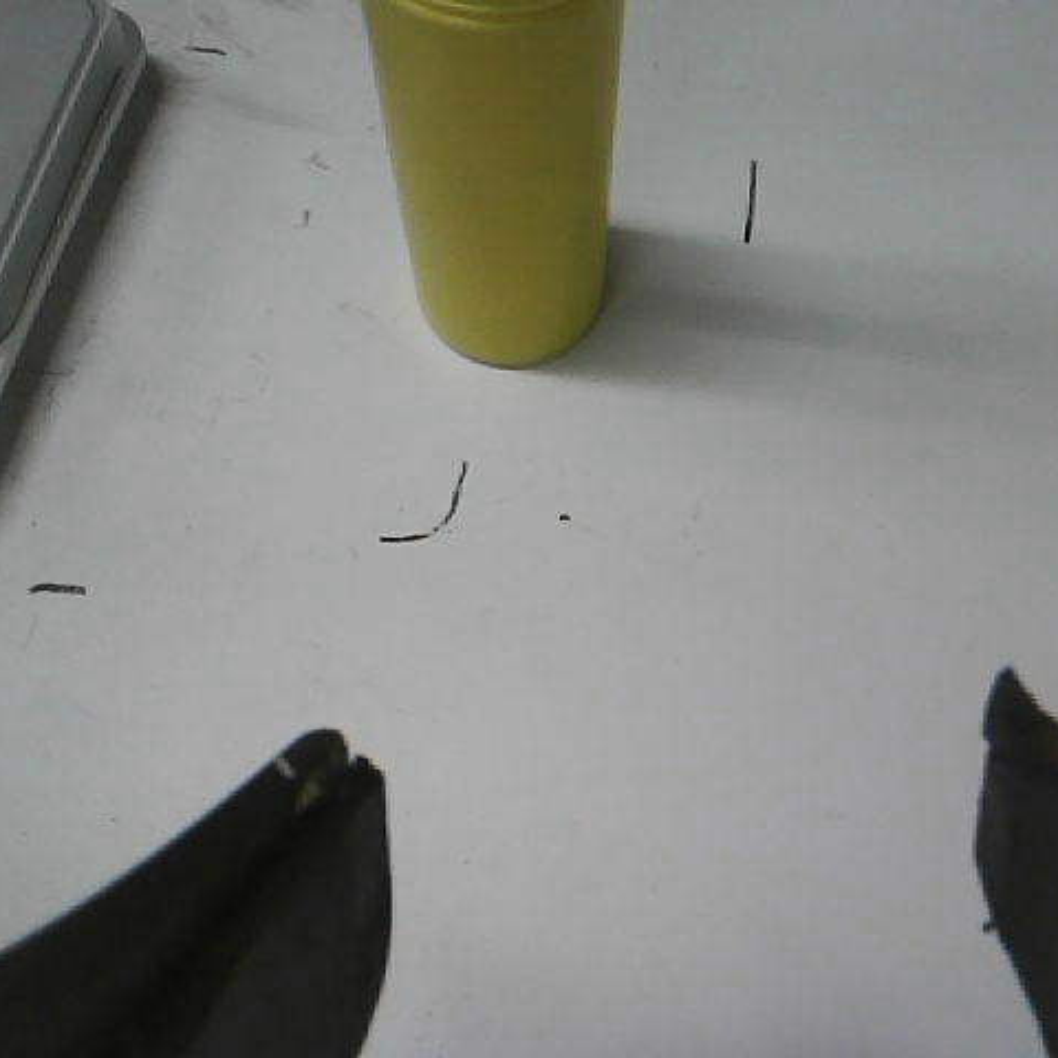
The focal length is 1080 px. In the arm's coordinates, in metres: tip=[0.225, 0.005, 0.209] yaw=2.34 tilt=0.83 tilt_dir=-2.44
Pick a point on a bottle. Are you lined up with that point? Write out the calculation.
Bottle: at (497, 89)
Spot straight below the gripper: (630, 956)
Error right in the image ≈ -0.033 m
Error up in the image ≈ 0.177 m
Image right, in the arm's axes = (cos(yaw), sin(yaw)) = (cos(2.34), sin(2.34)) = (-0.696, 0.718)
Image up, in the arm's axes = (-sin(yaw), cos(yaw)) = (-0.718, -0.696)
Move = error right × image right + error up × image up = -0.033 × (-0.696, 0.718) + 0.177 × (-0.718, -0.696) = (-0.104, -0.147) m
Target = tip + move = (0.225, 0.005) + (-0.104, -0.147) = (0.121, -0.142) m
Distance to move = √((-0.104)² + (-0.147)²) = 0.180 m
Lined up (within 0.02 m)? 0.180 ≥ 0.02, so no
